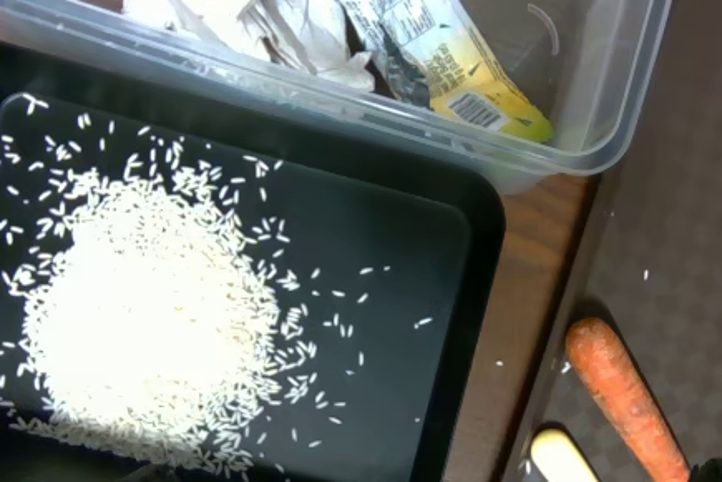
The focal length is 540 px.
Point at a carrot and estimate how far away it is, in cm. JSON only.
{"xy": [600, 358], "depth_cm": 27.3}
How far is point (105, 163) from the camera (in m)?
0.272
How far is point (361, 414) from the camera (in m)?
0.281
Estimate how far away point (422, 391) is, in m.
0.285
